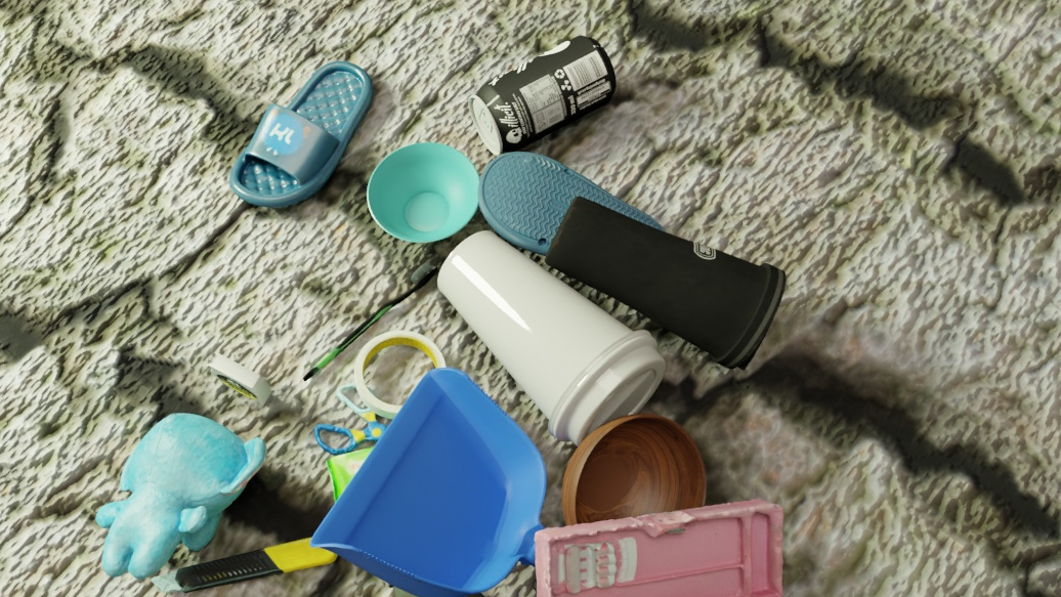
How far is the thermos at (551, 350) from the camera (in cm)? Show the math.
Opposite edges: (478, 231), (625, 415)
Physical size parallel to the image plane ≈ 23.0 cm
Apparent size = sqrt((625 - 478)^2 + (415 - 231)^2) = 236 px
Focal length ≈ 940 px
Depth = focal length * physical size / apparent size = 940 * 23.0 / 236 = 91.6 cm
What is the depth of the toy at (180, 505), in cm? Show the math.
Opposite edges: (216, 422), (111, 576)
Physical size parallel to the image plane ≈ 18.0 cm
Apparent size = sqrt((216 - 111)^2 + (576 - 422)^2) = 186 px
Depth = focal length * physical size / apparent size = 940 * 18.0 / 186 = 91.0 cm
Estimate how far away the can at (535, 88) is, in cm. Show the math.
Opposite edges: (478, 130), (610, 60)
Physical size parallel to the image plane ≈ 16.4 cm
Apparent size = sqrt((610 - 478)^2 + (130 - 60)^2) = 149 px
Depth = focal length * physical size / apparent size = 940 * 16.4 / 149 = 103.5 cm
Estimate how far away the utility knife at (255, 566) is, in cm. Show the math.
Opposite edges: (154, 584), (329, 550)
Physical size parallel to the image plane ≈ 17.4 cm
Apparent size = sqrt((329 - 154)^2 + (584 - 550)^2) = 178 px
Depth = focal length * physical size / apparent size = 940 * 17.4 / 178 = 91.9 cm
